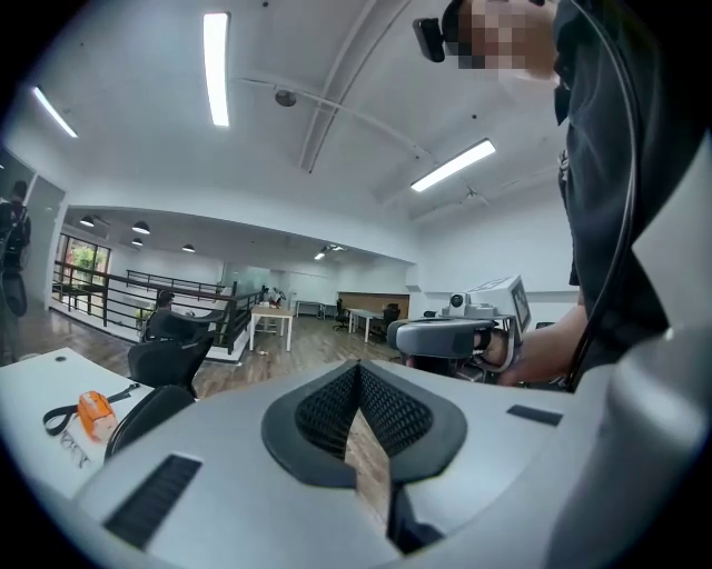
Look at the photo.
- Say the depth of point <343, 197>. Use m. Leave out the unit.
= 3.054
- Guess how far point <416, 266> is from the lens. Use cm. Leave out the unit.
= 383.1
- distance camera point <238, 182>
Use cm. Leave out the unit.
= 218.9
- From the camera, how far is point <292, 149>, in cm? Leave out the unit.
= 229.6
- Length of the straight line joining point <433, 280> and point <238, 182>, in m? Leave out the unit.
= 4.177
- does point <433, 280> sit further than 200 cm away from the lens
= Yes
